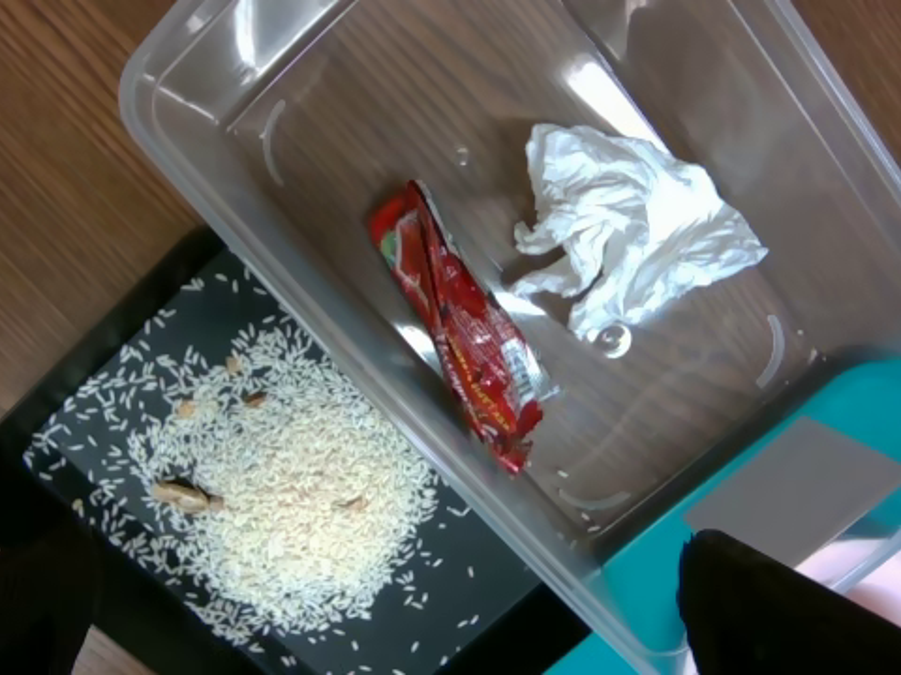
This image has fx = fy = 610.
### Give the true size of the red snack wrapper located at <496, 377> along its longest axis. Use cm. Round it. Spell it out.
Thirteen centimetres

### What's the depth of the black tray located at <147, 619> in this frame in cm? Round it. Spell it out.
Thirty-two centimetres

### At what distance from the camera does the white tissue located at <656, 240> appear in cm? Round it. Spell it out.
Twenty-six centimetres

